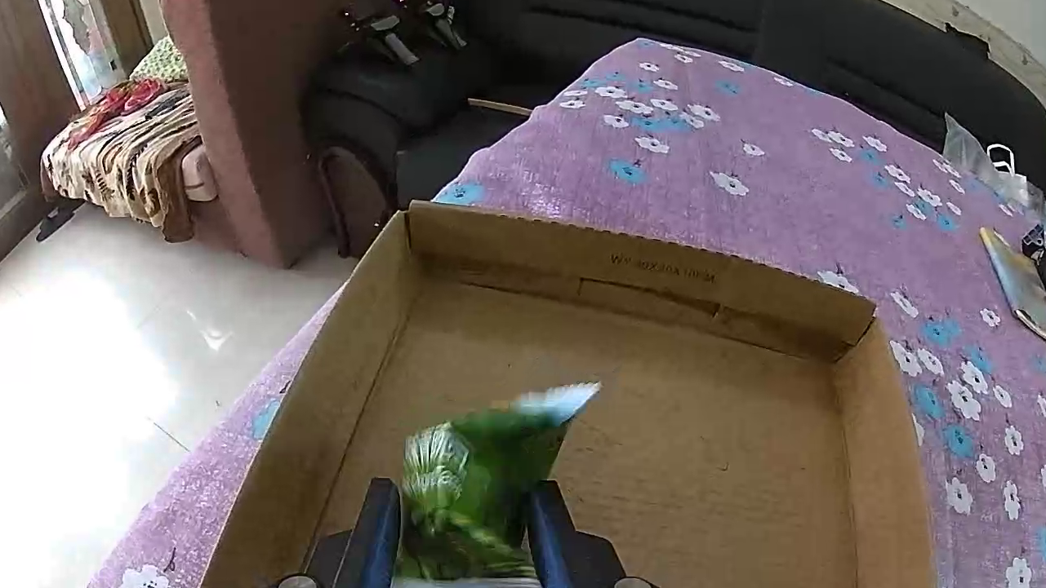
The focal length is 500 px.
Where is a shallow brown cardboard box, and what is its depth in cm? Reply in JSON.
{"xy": [870, 494], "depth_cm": 13.6}
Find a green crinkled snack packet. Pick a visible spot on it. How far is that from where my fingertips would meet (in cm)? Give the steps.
Where the fingertips would meet: pixel (460, 493), depth ≈ 13.1 cm
Green crinkled snack packet: pixel (482, 494), depth ≈ 10.1 cm
Forward = object depth − fingertip depth = 10.1 − 13.1 = -3.0 cm
Right of the fingertips ≈ 0.5 cm
Down from the fingertips ≈ -0.8 cm
Distance = √(forward² + right² + down²) = √((-3.0)² + 0.5² + (-0.8)²) = 3.1 cm
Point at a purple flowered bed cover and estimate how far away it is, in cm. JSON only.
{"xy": [755, 160], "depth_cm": 28.6}
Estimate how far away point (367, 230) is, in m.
1.278
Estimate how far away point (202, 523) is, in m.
0.152
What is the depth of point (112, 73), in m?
1.978
